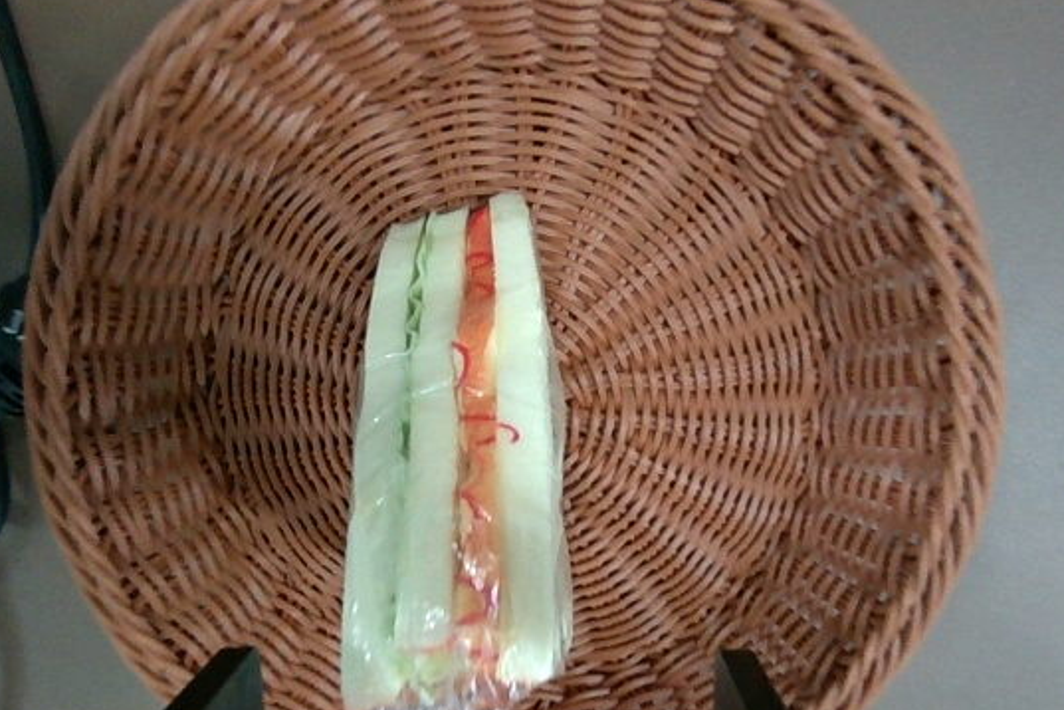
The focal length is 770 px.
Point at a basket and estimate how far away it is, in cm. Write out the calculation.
Pixel: (745, 187)
Opposite edges: (28, 386), (1001, 386)
Apparent size = 1001 - 28 = 973 px
True size ≈ 29.4 cm
Depth = focal length × true size / apparent size = 770 × 29.4 / 973 = 23.3 cm
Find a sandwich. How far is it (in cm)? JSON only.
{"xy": [458, 482], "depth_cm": 17.9}
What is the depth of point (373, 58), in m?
0.241
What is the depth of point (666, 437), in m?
0.272
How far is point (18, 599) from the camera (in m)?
0.306
